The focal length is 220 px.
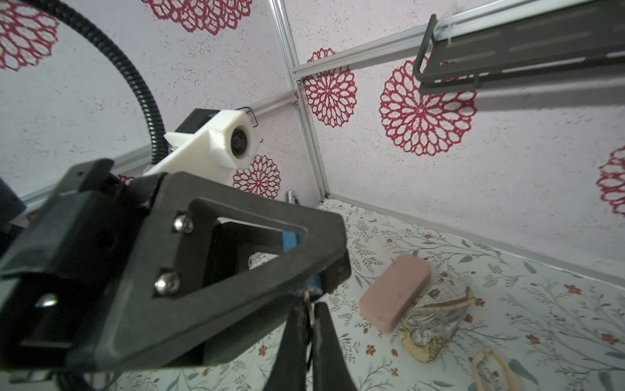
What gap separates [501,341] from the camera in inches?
13.42

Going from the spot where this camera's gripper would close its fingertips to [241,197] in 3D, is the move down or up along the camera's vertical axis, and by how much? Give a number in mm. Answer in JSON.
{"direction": "up", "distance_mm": 47}

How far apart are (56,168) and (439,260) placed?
79.8 cm

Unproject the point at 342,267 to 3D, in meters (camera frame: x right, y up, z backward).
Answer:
(0.016, -0.035, -0.105)

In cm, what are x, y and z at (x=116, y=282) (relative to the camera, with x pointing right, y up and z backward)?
(-6.9, -3.0, -7.7)

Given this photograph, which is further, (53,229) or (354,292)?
(354,292)

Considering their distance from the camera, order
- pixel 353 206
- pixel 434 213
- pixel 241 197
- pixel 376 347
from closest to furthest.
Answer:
1. pixel 241 197
2. pixel 376 347
3. pixel 434 213
4. pixel 353 206

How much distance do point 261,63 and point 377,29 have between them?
1.103ft

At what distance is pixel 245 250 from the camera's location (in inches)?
4.91

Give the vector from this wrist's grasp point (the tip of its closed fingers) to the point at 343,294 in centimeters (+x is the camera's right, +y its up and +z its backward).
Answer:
(7.4, -16.4, -38.9)

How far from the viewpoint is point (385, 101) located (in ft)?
1.82

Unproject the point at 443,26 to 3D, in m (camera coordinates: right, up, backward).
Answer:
(0.230, 0.265, -0.378)

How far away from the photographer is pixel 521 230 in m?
0.47

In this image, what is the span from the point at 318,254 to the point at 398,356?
38.9 centimetres

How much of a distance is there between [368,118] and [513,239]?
428 millimetres

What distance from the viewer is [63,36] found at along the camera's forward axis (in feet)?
1.30

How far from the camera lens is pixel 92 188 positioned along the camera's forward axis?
0.08m

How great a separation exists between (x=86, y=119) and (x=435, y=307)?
2.400ft

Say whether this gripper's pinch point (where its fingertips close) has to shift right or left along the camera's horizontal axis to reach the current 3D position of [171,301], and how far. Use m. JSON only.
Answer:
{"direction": "left", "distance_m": 0.045}

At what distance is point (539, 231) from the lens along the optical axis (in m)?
0.45

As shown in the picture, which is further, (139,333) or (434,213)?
(434,213)

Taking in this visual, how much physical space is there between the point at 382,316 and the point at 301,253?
382mm

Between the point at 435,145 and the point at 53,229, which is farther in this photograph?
the point at 435,145

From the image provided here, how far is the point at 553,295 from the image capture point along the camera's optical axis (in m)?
0.37

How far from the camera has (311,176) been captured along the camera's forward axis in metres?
0.86

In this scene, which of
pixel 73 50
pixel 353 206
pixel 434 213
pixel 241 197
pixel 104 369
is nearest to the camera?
pixel 104 369

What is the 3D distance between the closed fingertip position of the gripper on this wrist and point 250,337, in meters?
0.03
